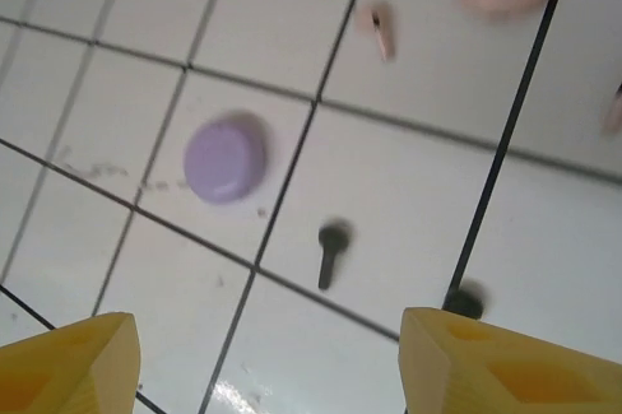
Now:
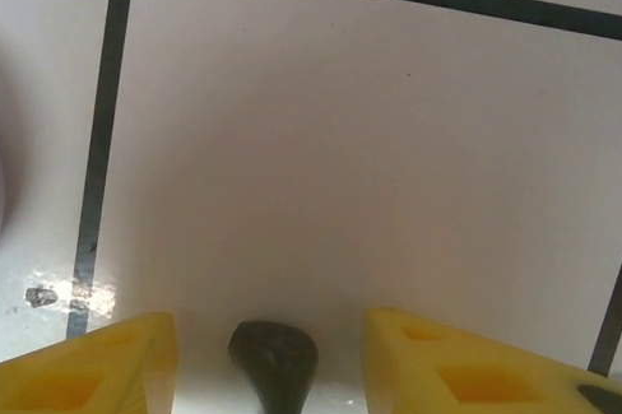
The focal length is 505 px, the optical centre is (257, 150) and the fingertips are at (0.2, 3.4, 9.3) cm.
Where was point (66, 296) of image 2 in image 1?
[270, 216]
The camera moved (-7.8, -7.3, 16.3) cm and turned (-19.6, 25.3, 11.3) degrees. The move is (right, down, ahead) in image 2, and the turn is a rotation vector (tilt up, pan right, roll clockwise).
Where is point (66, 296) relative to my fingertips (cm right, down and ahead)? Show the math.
Same point in image 1: (270, 216)
Lens distortion: small
Corrected for the turn = (270, 216) rotated by (19.6, -25.3, -11.3) degrees = (28, 57)
Shift in y = 57 - 296 = -239 px
Pixels from centre = 57 - 150 = -93 px
Depth = (focal length * move down - pixels from centre * move ahead) / shift = (505 * (-7.3) - (-93) * 16.3) / (-239) = (-3686.5 - (-1515.9)) / (-239) = -2170.6 / (-239) = 9.1 cm
Right of the camera = (x - centre x) * depth / focal length = (66 - 257) * 9.1 / 505 = -3.4 cm
Down from the camera = (y - centre y) * depth / focal length = (296 - 150) * 9.1 / 505 = 2.6 cm
Offset = (right, down, depth) - fingertips = (-3.4, 2.6, 9.1) - (0.2, 3.4, 9.3) = (-3.6, -0.8, -0.2) cm
If I closed now, would that point be between the fingertips? maybe
